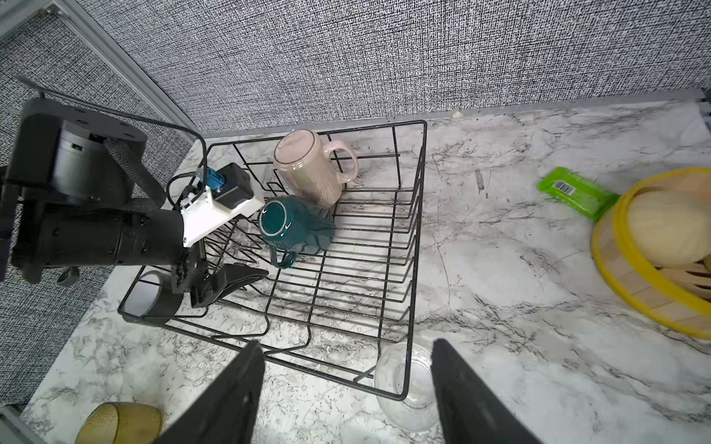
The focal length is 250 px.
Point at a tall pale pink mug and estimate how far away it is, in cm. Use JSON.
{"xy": [307, 169], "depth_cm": 39.3}
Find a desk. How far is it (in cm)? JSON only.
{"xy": [519, 268], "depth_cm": 34.6}
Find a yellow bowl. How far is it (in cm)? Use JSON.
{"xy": [608, 277], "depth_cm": 30.1}
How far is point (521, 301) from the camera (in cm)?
32.8
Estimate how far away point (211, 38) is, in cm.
57.4
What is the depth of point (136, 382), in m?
0.45
